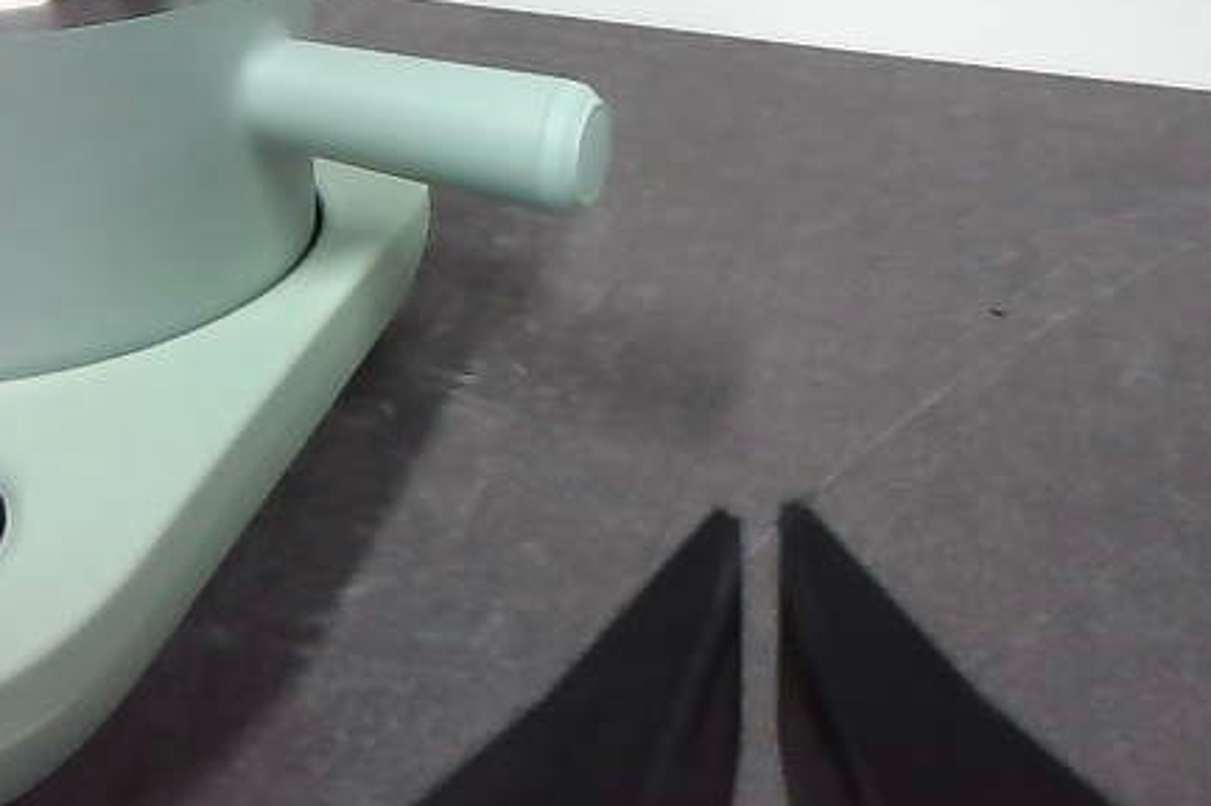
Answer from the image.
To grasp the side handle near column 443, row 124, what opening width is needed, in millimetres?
29 mm
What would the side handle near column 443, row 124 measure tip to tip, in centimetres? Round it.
9 cm
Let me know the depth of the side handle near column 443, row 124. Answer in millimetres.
292 mm
